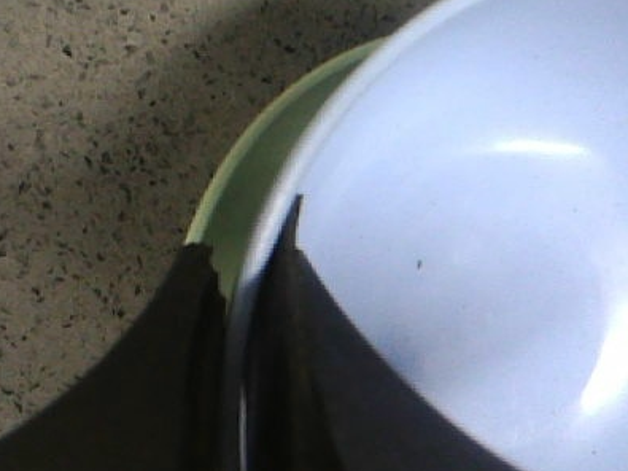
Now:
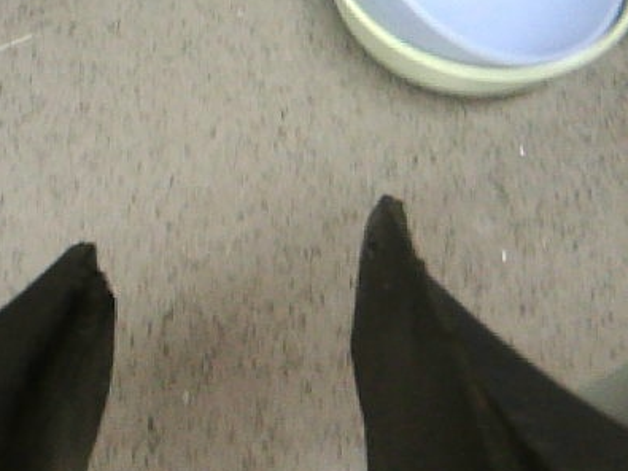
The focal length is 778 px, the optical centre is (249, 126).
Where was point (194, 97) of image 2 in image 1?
out of view
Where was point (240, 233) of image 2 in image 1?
out of view
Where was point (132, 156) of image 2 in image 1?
out of view
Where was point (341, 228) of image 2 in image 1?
out of view
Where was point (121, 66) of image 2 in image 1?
out of view
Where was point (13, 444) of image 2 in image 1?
on the gripper
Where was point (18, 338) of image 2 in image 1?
on the gripper
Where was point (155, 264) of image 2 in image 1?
out of view
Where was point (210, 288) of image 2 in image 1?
out of view
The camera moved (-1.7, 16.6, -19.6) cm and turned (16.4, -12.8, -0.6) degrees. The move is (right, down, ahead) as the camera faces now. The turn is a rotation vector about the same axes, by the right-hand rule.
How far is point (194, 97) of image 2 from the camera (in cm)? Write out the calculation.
Same point in image 1: out of view, so can't triangulate
Estimated depth ≈ 35.0 cm
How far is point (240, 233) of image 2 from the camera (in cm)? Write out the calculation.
Same point in image 1: out of view, so can't triangulate
Estimated depth ≈ 32.5 cm
